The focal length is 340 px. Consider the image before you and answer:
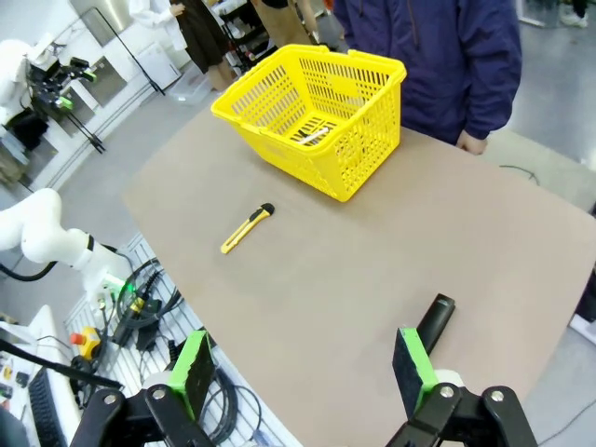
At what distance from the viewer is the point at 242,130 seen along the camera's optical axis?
68.0 cm

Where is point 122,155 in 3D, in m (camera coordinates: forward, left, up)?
(3.169, 1.843, 0.802)

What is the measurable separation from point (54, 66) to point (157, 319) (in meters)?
0.69

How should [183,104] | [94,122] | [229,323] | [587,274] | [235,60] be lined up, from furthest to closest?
[94,122]
[183,104]
[235,60]
[229,323]
[587,274]

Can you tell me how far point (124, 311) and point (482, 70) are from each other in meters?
1.13

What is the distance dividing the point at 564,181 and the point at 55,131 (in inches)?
187.37

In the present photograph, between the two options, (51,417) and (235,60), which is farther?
(235,60)

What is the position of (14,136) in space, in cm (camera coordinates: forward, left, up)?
(275.5, 322.0, 107.9)

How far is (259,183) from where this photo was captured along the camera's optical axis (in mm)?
783

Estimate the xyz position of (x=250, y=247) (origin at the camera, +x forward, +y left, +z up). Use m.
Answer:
(0.686, 0.096, -0.032)

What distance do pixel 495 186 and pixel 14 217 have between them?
114.0 centimetres

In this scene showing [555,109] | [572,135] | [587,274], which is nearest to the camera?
[587,274]

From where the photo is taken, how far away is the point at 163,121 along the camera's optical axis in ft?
10.44

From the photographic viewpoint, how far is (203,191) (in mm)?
849

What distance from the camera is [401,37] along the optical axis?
67.3 centimetres

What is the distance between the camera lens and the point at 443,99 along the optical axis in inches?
28.54

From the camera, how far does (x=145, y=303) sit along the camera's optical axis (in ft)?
2.96

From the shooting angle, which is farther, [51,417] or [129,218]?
[129,218]

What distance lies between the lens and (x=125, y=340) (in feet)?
2.82

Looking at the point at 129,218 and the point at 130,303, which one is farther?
the point at 129,218

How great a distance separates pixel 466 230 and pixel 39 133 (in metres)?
4.26

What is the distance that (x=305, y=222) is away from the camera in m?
0.67

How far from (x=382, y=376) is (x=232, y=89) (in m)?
0.64
